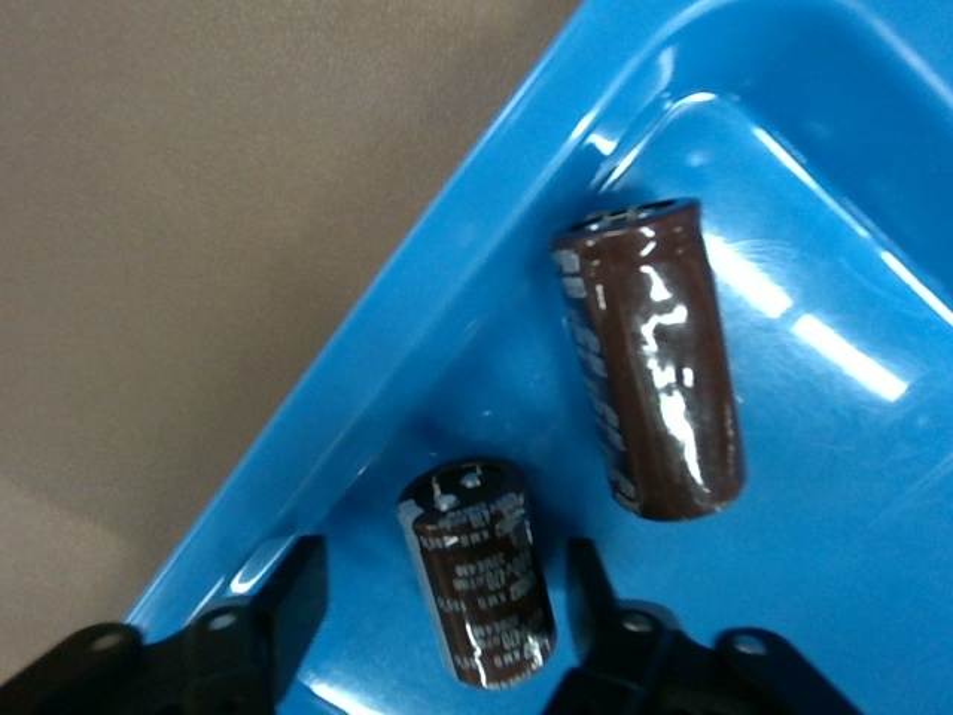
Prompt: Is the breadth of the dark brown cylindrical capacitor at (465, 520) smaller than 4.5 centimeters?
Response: Yep

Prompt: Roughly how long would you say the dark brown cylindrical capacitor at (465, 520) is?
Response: 5.1 centimeters

